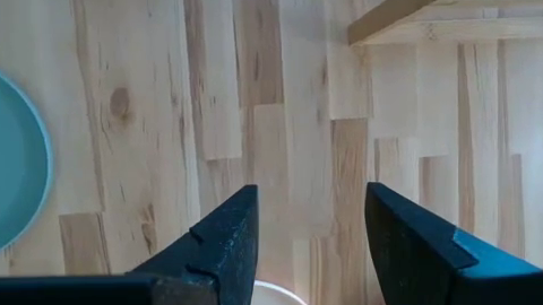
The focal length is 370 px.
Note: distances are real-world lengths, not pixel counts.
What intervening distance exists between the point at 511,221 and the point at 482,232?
0.115ft

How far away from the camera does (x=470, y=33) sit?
355 millimetres

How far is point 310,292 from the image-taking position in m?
0.384

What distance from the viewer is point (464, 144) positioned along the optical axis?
37.5 cm

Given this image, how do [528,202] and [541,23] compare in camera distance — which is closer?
[541,23]

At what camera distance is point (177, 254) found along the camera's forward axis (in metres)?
0.065

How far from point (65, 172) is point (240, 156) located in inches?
6.49

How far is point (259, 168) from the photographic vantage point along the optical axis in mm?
362

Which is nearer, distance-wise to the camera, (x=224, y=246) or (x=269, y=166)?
(x=224, y=246)

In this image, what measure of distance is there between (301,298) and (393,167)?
16.5cm

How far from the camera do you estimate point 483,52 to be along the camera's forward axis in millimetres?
363

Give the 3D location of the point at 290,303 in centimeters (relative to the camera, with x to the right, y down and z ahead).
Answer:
(1.9, 15.5, 38.3)

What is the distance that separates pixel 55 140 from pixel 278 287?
0.842 ft

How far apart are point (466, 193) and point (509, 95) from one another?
4.41 inches

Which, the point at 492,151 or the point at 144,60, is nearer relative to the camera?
the point at 144,60

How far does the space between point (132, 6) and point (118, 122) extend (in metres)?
0.108

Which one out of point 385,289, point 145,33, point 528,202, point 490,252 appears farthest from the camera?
point 528,202

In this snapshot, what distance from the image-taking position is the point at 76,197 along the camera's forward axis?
1.151ft

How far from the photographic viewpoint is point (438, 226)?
7.7 cm

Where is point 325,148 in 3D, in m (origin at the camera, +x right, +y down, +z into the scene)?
(0.054, -0.004, 0.364)

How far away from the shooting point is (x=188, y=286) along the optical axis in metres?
0.044

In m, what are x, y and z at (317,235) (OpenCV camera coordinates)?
(0.047, 0.084, 0.376)

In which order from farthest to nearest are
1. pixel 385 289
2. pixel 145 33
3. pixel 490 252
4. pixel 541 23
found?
1. pixel 541 23
2. pixel 145 33
3. pixel 385 289
4. pixel 490 252
